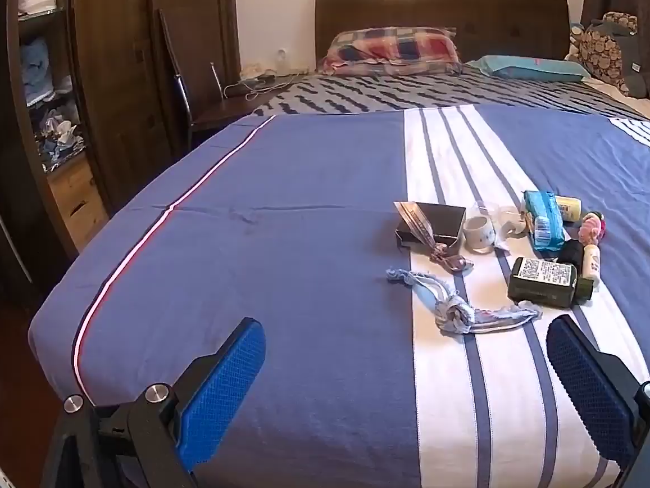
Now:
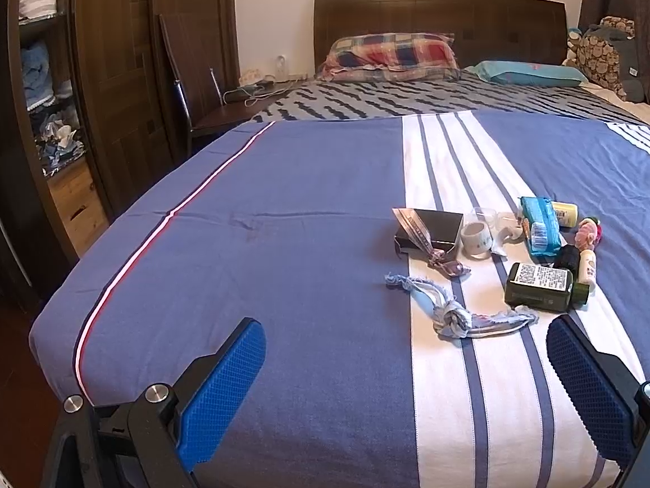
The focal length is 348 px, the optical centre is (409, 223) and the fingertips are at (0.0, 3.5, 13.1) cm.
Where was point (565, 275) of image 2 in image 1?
[569, 270]
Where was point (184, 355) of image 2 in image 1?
[183, 352]
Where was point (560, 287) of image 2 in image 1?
[564, 282]
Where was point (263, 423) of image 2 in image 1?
[262, 420]
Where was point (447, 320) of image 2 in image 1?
[450, 315]
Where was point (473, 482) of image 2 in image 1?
[475, 480]
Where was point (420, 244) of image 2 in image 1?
[422, 238]
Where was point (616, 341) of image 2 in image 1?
[620, 337]
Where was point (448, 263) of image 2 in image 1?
[450, 258]
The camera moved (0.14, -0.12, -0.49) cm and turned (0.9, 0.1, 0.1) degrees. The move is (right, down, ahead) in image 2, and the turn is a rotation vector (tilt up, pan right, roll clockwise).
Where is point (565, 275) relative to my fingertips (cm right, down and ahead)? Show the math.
Same point in image 1: (569, 270)
Lens distortion: too large to triangulate
Estimated depth ≈ 31.2 cm
Right of the camera ≈ 15.2 cm
Down from the camera ≈ 5.1 cm
Offset = (right, down, depth) - fingertips = (15.2, 5.1, 31.2) - (0.0, 3.5, 13.1) = (15.2, 1.6, 18.1) cm
Between the fingers? no
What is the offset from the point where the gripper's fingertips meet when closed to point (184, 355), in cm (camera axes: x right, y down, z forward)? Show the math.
Same point in image 1: (183, 352)
Lens distortion: too large to triangulate
Estimated depth ≈ 26.2 cm
Right of the camera ≈ -21.4 cm
Down from the camera ≈ 12.5 cm
Offset = (right, down, depth) - fingertips = (-21.4, 12.5, 26.2) - (0.0, 3.5, 13.1) = (-21.4, 9.0, 13.1) cm
Between the fingers? no
